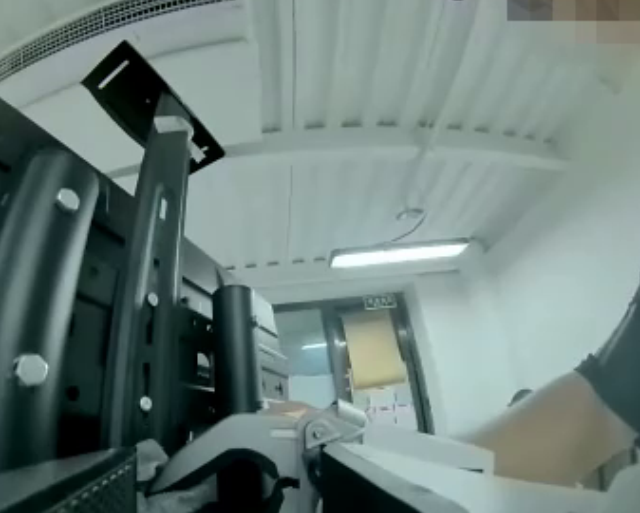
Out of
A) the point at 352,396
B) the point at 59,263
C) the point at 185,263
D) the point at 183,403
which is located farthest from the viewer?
the point at 352,396

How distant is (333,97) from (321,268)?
76.51 inches

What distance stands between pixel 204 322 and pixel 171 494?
188 mm

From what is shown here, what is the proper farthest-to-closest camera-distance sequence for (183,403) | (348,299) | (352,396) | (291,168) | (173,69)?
1. (348,299)
2. (352,396)
3. (291,168)
4. (173,69)
5. (183,403)

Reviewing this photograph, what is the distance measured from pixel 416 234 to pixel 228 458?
10.282 feet

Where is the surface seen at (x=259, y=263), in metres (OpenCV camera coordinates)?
(-0.642, 0.062, 3.060)

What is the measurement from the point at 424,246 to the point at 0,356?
8.485 feet

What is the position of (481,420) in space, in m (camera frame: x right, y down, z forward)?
(1.785, 1.591, 2.686)

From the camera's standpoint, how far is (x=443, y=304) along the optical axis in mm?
3319

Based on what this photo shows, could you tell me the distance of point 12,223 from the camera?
0.089 meters

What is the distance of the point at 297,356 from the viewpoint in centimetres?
316.8

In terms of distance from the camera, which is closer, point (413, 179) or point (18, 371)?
point (18, 371)

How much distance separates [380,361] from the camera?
3.203 metres

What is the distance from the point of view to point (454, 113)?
1872 millimetres

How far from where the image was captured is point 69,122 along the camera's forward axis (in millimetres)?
983

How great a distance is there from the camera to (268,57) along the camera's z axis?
1364 mm

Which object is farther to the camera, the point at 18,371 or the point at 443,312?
the point at 443,312

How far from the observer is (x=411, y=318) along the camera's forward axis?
338.7 centimetres

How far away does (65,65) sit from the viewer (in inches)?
30.71

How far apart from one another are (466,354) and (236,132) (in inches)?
121.12

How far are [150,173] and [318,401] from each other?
312.9 cm

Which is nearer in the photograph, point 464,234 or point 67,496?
point 67,496

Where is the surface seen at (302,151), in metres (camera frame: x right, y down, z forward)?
(-0.082, -0.623, 1.715)
